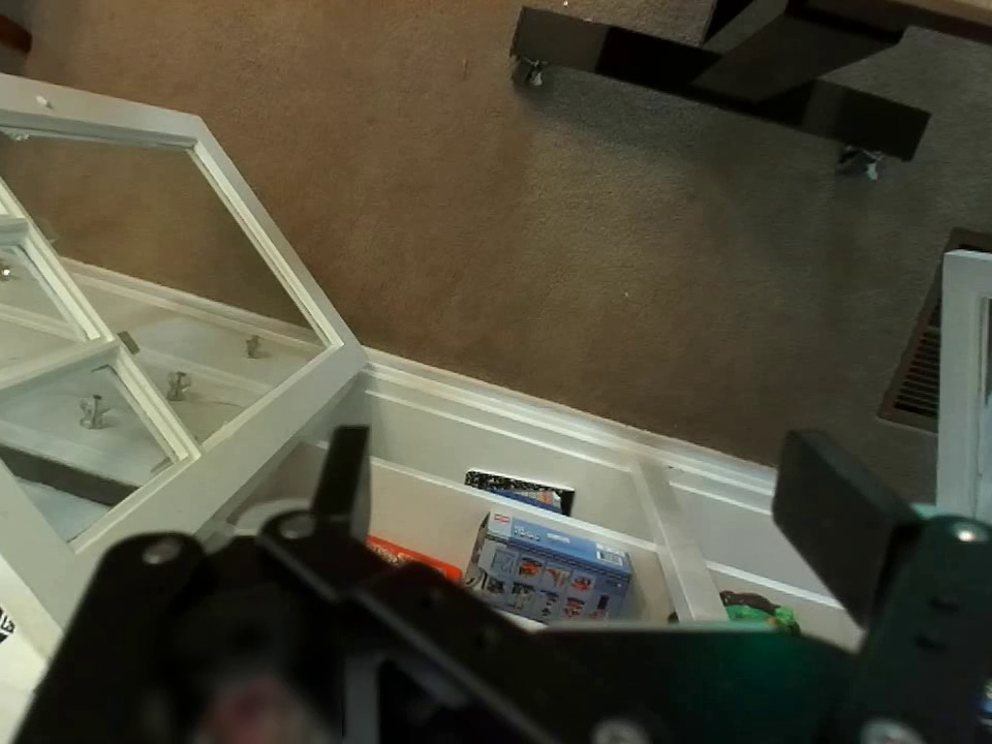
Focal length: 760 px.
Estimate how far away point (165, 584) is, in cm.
10.1
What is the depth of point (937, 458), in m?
1.34
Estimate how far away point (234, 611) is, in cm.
11.2
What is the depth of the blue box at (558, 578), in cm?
96.4
